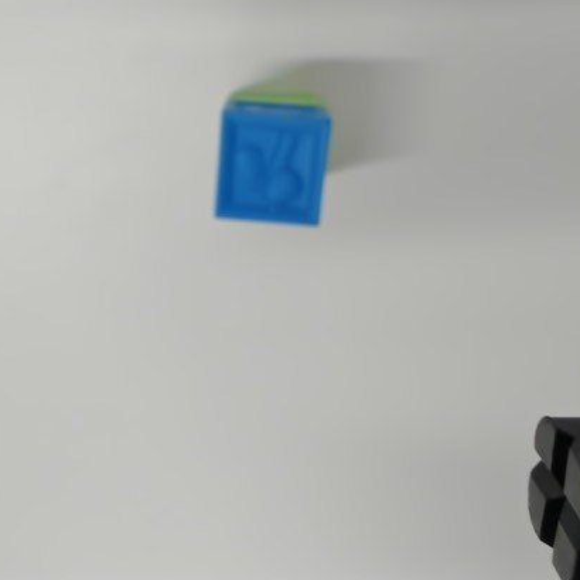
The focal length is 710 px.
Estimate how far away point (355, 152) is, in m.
0.455
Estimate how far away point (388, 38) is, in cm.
43.6
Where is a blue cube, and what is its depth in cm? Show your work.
Pixel: (273, 142)
Edge pixels: (221, 157), (325, 165)
Span in the image = sqrt((325 - 221)**2 + (165 - 157)**2) = 104 px
Physical span ~ 5.1 cm
Distance from the camera = focal length * physical span / span in the image = 710 * 5.1 / 104 = 34.8 cm
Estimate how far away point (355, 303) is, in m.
0.484
